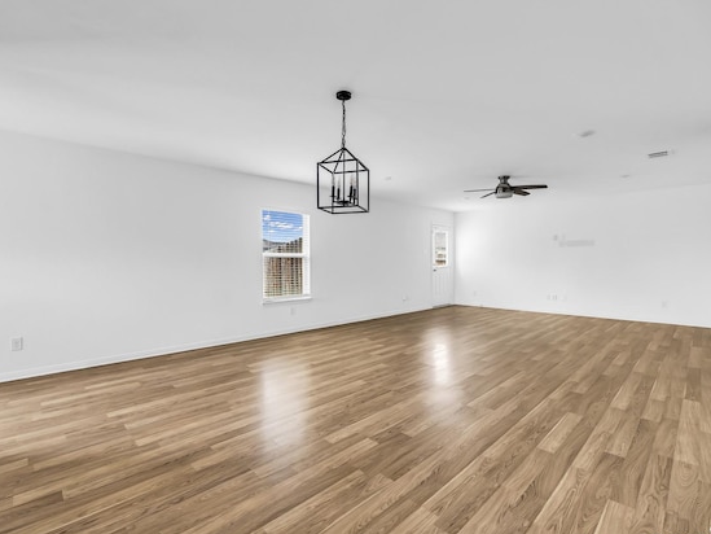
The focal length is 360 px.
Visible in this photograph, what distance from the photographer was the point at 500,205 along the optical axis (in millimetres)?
8237

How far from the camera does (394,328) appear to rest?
20.6ft

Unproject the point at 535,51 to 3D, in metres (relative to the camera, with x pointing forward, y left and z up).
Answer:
(2.23, -1.11, 1.33)

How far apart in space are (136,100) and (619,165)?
5.74 meters

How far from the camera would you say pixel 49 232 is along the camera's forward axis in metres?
3.77

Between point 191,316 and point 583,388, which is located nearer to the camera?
point 583,388

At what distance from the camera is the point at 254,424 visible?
261 centimetres

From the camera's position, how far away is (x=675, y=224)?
647cm

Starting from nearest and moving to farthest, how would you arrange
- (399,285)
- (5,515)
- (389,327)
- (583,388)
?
(5,515) < (583,388) < (389,327) < (399,285)

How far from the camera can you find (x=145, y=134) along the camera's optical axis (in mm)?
3617

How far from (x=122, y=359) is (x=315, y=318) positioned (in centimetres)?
289

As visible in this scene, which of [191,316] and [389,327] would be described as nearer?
[191,316]

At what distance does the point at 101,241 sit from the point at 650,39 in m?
5.16

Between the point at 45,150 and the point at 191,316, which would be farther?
the point at 191,316

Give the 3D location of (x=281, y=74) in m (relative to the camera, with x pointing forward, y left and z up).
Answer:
(2.47, 0.51, 1.33)

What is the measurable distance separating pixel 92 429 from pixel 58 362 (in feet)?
6.00

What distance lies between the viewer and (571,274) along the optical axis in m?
7.65

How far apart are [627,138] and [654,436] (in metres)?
3.01

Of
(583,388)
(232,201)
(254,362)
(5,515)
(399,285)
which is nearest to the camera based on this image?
(5,515)

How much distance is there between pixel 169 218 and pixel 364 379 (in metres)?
3.20

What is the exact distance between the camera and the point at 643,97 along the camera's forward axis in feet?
9.52

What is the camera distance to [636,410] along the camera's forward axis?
9.35ft

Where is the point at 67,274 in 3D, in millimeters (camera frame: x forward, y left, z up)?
(3877, 3151, -78)
